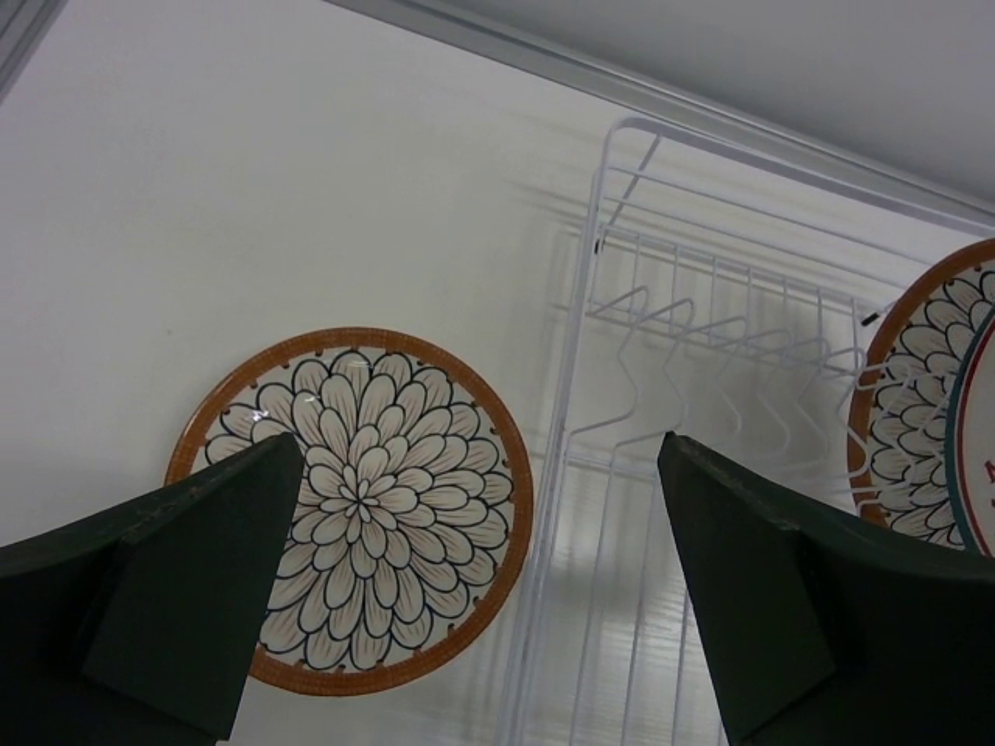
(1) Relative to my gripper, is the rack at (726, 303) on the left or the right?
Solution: Right
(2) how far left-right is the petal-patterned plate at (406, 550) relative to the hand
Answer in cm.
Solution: Left by 5.1cm
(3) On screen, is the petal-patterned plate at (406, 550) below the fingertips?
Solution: Yes
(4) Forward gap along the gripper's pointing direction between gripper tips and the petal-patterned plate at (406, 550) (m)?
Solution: 0.073m
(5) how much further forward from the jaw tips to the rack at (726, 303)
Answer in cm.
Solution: 26.4cm
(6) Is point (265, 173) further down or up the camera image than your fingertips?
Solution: Up
